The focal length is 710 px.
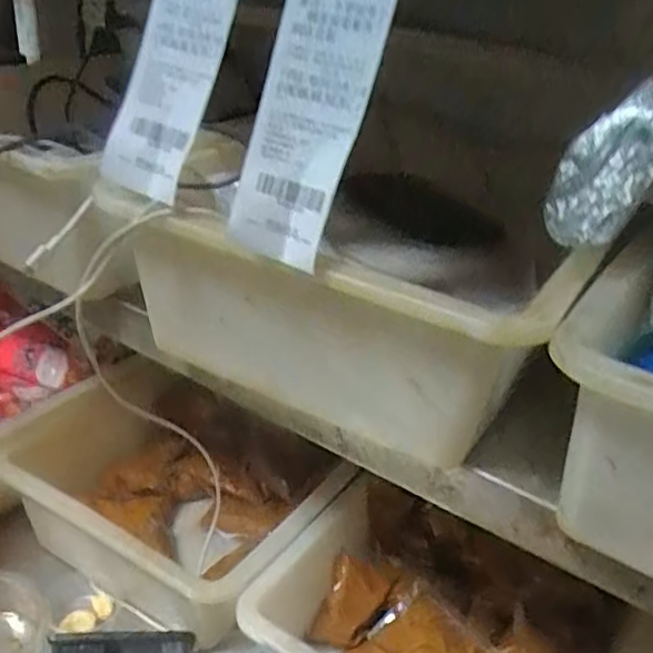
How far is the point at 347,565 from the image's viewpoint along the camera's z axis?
0.630m

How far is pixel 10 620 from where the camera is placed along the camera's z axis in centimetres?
61.4

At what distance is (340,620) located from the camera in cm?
61.8

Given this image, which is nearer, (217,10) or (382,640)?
(217,10)

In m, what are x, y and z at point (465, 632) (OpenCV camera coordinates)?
(0.119, 0.262, 0.596)

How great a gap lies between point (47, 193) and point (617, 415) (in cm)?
39.8

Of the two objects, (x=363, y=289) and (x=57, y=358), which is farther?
(x=57, y=358)

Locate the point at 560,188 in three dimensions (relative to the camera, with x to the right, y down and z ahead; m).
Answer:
(0.098, -0.057, 0.309)

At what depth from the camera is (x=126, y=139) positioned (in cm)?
40.3

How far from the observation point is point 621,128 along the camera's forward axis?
300mm

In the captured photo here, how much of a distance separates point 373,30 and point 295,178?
0.242ft

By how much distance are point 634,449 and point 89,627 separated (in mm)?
486

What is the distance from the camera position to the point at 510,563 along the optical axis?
65.2 cm

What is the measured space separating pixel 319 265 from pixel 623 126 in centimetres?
14.4

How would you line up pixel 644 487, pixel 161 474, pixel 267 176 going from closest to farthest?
pixel 644 487, pixel 267 176, pixel 161 474

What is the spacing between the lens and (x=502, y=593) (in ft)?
2.160

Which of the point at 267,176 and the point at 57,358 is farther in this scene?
the point at 57,358

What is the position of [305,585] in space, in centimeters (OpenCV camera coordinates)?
(-1.8, 22.4, 59.9)

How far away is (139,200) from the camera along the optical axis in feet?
1.331

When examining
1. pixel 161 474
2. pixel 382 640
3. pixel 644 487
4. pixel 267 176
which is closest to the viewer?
pixel 644 487

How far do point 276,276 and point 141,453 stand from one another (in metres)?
0.441

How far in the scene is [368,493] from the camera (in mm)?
702

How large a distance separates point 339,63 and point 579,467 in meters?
0.222
